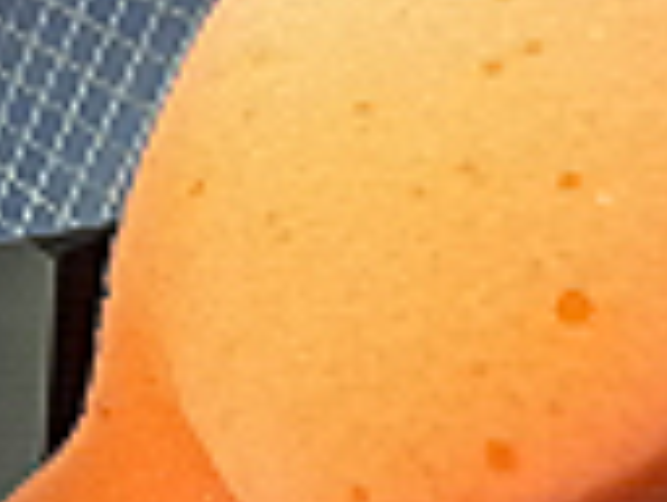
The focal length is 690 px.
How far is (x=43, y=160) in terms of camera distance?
77.2 cm

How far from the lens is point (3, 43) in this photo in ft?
2.63

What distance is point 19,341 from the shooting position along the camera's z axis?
0.42 m

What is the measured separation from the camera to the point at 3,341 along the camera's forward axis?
0.43 m

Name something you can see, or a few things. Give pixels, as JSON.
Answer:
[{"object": "red-orange sponge", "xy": [513, 231]}]

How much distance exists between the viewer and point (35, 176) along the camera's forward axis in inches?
30.53

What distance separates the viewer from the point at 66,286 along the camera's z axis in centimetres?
43.0

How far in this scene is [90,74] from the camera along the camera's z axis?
0.75 meters

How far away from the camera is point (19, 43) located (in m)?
0.79
